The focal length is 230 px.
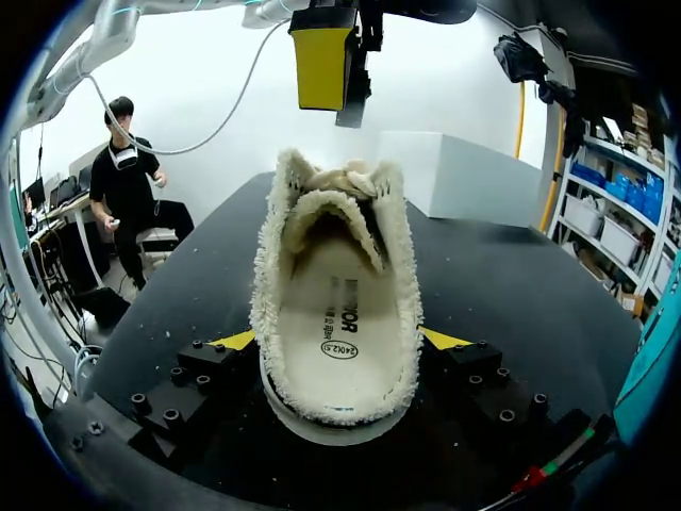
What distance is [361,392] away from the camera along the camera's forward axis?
7.1cm

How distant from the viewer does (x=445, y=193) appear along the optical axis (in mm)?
331

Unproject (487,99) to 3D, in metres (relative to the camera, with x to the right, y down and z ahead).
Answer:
(1.046, -1.101, 1.073)

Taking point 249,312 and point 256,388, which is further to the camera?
point 249,312

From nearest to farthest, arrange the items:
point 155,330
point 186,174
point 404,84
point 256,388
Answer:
point 256,388 → point 155,330 → point 404,84 → point 186,174

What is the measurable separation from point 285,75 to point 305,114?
0.316m

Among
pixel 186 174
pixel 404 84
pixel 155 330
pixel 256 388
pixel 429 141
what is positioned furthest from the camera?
pixel 186 174

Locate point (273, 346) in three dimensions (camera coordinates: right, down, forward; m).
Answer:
(-0.024, 0.033, 0.073)

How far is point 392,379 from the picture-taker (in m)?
0.075

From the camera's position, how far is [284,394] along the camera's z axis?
64 mm

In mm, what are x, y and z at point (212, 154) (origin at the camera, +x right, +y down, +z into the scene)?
(-884, -667, 1242)

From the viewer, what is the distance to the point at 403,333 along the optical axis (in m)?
0.085

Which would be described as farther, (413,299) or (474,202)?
(474,202)

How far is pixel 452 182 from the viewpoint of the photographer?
322 millimetres

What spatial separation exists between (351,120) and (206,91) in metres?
1.505

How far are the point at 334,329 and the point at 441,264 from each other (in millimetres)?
162

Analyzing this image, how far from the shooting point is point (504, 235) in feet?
1.053

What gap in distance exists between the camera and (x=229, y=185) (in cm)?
137.7

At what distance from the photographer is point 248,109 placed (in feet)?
3.708

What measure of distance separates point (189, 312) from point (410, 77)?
1.639m

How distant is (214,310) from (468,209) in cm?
39.7

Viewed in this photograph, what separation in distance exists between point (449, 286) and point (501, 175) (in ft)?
0.941

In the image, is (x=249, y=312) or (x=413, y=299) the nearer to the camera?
(x=413, y=299)
